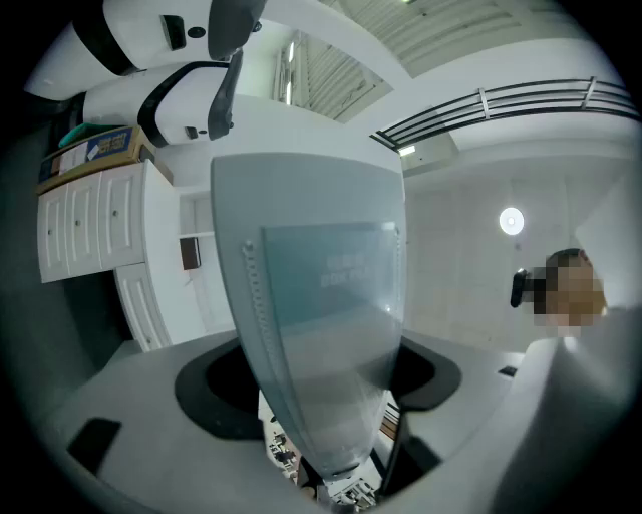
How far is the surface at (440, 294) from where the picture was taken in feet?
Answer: 9.1 feet
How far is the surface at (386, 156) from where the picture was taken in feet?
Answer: 6.7 feet
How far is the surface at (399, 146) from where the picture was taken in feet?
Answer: 6.9 feet
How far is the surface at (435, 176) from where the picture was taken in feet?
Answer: 8.3 feet
